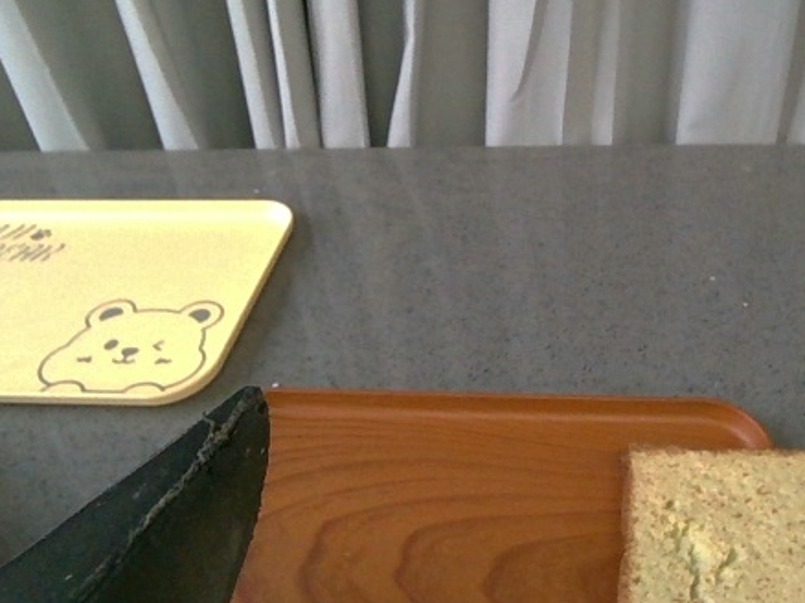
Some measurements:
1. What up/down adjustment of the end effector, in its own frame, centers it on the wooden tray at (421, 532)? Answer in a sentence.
It's 22.7 cm down.
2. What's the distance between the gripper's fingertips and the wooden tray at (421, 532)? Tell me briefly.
Approximately 28.3 cm.
